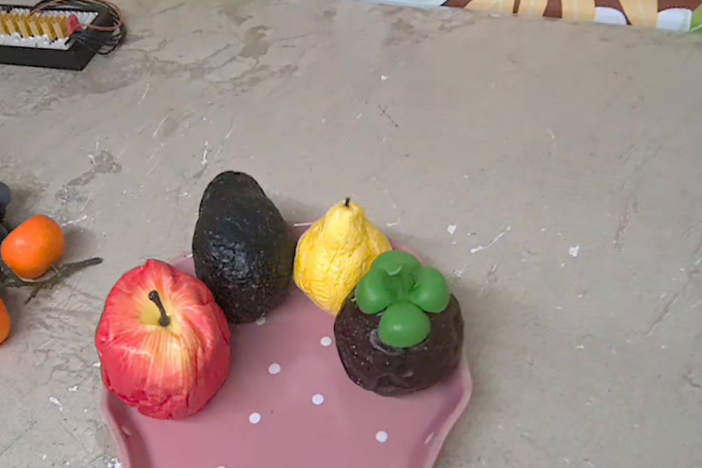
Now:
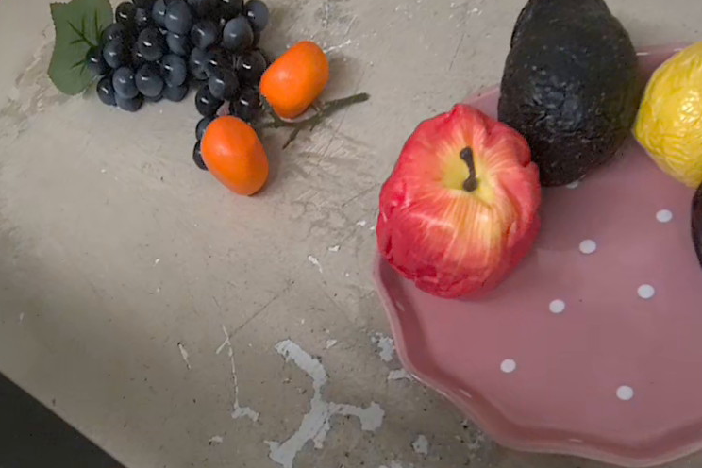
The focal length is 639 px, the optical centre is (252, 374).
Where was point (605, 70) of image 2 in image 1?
[261, 234]
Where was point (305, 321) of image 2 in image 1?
[46, 456]
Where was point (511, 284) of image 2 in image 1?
[218, 402]
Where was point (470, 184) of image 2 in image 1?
[163, 321]
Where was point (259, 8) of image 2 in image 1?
[2, 189]
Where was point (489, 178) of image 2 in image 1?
[176, 315]
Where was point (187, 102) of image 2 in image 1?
out of view
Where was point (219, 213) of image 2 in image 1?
out of view
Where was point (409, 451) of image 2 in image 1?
out of view
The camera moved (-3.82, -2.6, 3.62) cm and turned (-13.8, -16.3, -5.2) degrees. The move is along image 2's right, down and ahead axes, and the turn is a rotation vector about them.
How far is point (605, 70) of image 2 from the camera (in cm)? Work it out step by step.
Match in image 1: (261, 234)
Lens distortion: small, but non-square pixels can throw off triangulation
Depth by eye ≈ 26.3 cm
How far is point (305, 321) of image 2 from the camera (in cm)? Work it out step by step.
Match in image 1: (46, 456)
Lens distortion: small
Corrected for the turn = (46, 456) rotated by (13.8, 16.3, 5.2) degrees = (236, 290)
Parallax in x = 236 − 305 = -69 px
Pixels from centre = 236 − 252 = -16 px
Depth = (focal length × move right − pixels from centre × move ahead) ÷ parallax = (639 × (-3.82) − (-16) × 3.62) ÷ (-69) = (-2440.98 − (-57.92)) ÷ (-69) = -2383.06 ÷ (-69) = 34.5 cm
